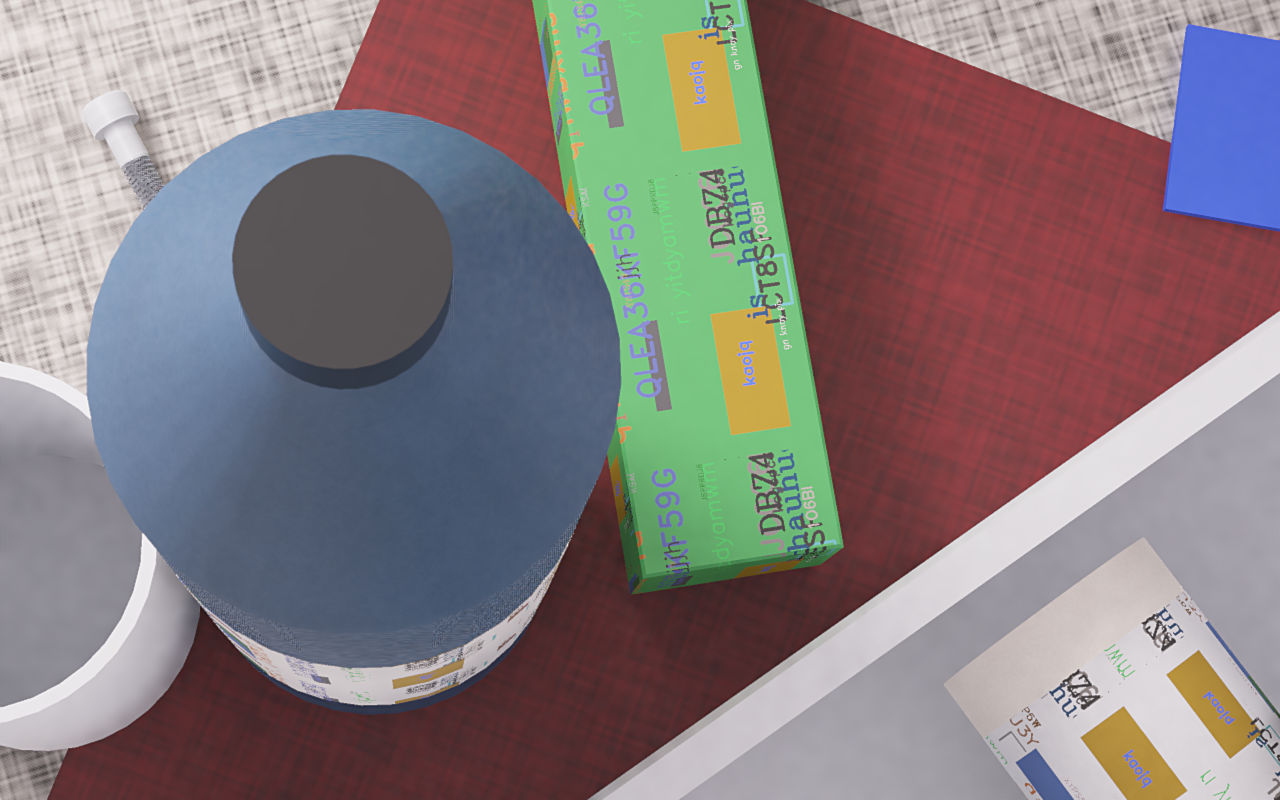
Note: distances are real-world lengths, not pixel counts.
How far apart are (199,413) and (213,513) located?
0.066ft

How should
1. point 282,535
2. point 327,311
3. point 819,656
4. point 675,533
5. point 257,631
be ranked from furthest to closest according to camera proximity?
point 675,533 > point 819,656 > point 257,631 > point 282,535 > point 327,311

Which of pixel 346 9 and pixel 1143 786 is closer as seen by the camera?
pixel 1143 786

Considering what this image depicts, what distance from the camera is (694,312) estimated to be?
0.648 metres

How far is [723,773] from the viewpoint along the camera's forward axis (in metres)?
0.666

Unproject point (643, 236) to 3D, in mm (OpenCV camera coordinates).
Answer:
(1, -39, 650)

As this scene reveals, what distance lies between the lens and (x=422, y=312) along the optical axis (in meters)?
0.366

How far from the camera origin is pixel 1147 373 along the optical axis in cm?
69.6

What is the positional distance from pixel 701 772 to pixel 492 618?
0.079 metres

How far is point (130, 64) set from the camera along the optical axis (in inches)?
27.09

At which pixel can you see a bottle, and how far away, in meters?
[357, 399], 0.385 meters

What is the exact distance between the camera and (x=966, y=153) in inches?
27.63

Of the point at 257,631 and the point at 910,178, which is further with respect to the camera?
the point at 910,178

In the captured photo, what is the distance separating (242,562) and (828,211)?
0.302 meters

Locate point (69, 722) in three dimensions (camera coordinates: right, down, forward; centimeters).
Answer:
(-12.5, 7.1, 59.1)

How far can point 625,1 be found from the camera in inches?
25.97

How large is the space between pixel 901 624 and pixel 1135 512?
0.486 ft

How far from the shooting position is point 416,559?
0.423 meters
